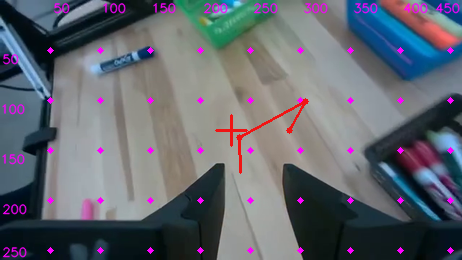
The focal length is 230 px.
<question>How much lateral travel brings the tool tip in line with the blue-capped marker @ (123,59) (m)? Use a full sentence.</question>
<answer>Laterally, the blue-capped marker @ (123,59) lies away from the gripper tips by 0.206 meters to the left.</answer>
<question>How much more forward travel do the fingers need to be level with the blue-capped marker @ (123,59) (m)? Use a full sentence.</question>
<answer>Measured along the approach axis, the fingertips are short of the blue-capped marker @ (123,59) by 0.342 meters.</answer>
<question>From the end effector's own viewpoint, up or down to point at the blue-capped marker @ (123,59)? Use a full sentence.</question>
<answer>Seen from the hand camera, aiming at the blue-capped marker @ (123,59) calls for a shift up.</answer>
